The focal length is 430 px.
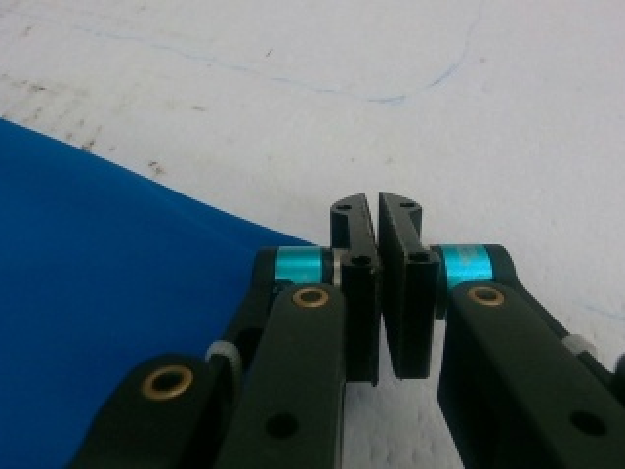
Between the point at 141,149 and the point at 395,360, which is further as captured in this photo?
the point at 141,149

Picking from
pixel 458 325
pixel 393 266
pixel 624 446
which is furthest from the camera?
pixel 393 266

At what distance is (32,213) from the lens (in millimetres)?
145

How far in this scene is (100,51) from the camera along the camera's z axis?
0.634ft

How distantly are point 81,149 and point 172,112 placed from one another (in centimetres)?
3.7

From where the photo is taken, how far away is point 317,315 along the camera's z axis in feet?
0.224

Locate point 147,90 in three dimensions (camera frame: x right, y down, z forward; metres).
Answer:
(-0.068, -0.059, 0.176)

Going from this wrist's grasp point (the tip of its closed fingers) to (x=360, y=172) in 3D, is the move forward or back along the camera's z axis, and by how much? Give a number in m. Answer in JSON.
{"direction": "forward", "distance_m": 0.031}

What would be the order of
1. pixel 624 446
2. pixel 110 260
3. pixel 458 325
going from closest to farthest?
1. pixel 624 446
2. pixel 458 325
3. pixel 110 260

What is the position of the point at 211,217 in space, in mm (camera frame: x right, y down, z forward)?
(-32, -5, 136)

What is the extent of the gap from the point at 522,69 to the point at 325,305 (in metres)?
0.138

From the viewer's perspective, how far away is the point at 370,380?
87 millimetres

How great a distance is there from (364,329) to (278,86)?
4.56 inches

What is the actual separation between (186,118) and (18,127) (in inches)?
2.54

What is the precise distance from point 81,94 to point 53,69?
0.99 inches

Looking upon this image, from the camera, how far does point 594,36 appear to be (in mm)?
161

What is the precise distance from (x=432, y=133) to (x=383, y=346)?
0.272ft

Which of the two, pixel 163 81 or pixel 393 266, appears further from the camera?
pixel 163 81

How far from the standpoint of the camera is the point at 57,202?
145mm

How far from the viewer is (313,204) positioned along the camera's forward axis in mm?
140

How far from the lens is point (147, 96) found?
175 millimetres

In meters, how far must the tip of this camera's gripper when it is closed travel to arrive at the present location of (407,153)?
0.051

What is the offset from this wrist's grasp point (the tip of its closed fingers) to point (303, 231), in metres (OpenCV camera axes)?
(-0.016, -0.007, 0.023)

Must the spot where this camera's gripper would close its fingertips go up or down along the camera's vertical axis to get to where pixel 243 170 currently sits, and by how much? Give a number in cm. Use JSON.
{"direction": "up", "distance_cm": 2.9}

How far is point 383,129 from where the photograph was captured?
5.94 inches

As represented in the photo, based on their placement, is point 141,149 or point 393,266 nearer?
point 393,266

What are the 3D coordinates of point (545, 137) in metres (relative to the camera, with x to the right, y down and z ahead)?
(0.079, -0.033, 0.141)
